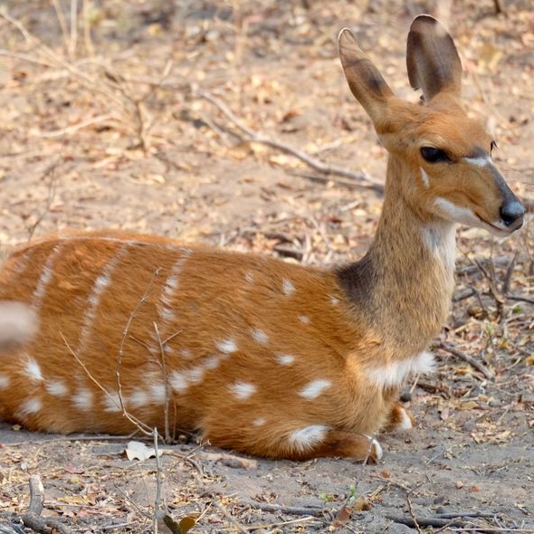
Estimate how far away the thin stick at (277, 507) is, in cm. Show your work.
Endpoints: (241, 504), (324, 513)
Physical size ≈ 30.0 cm
Size in the image = sqrt((324 - 241)^2 + (513 - 504)^2) = 83 px
Focal length ≈ 2260 px
Distance = focal length * physical size / size in the image = 2260 * 30.0 / 83 = 816.9 cm
